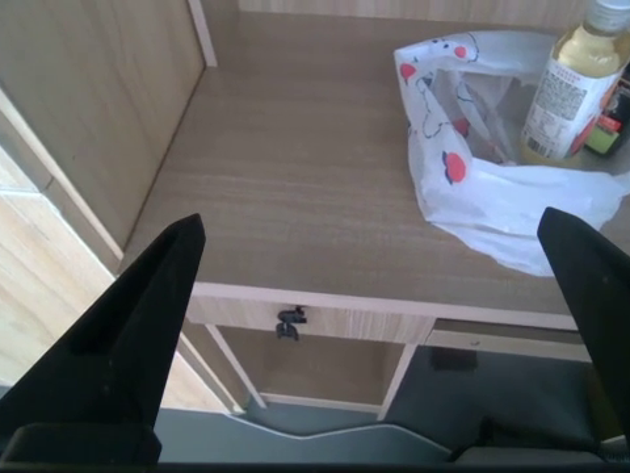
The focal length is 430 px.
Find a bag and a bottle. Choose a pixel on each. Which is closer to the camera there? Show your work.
Bag: at (467, 72), depth ~ 48.6 cm
Bottle: at (593, 50), depth ~ 37.2 cm
Comparison: 37.2 < 48.6
Closer: bottle
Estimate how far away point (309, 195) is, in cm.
45.2
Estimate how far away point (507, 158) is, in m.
0.465
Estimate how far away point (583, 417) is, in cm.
100.2
